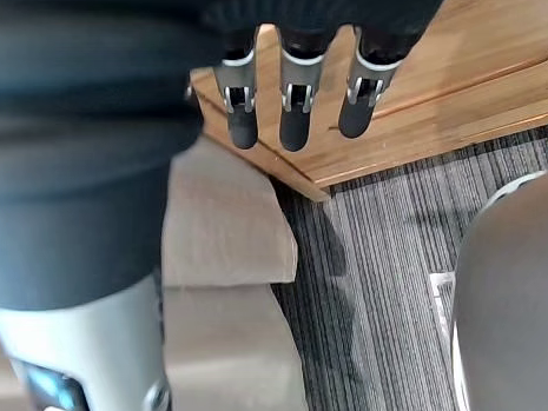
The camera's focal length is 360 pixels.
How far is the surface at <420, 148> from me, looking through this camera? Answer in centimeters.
50.0
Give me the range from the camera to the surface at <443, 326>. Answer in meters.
0.527
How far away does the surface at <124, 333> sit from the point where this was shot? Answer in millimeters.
63
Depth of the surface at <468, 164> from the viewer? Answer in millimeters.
565
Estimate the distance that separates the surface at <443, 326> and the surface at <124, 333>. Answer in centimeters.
56.7
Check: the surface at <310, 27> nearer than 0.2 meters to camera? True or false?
True
